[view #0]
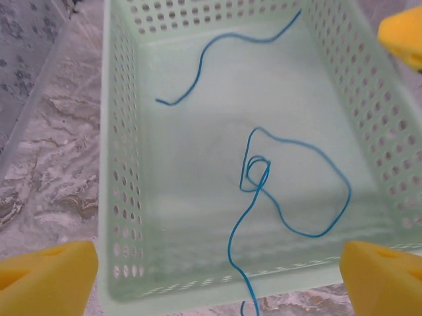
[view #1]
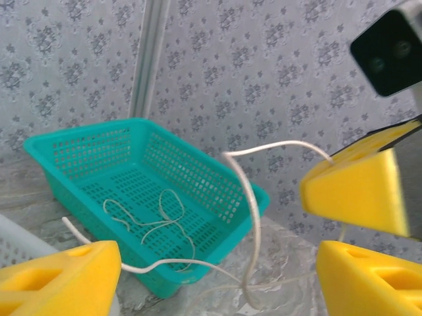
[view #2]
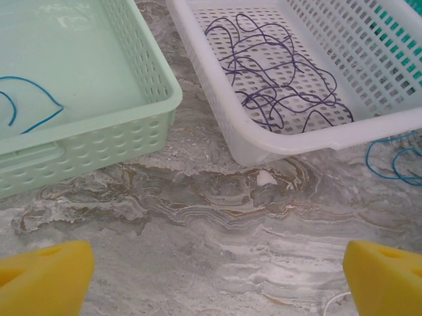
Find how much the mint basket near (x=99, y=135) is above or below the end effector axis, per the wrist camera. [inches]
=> up 0.3
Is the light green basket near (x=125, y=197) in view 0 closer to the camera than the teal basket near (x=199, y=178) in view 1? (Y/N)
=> Y
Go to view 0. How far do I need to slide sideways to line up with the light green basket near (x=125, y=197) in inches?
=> left 3.2
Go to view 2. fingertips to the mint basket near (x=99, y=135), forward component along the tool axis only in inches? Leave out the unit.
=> 4.0
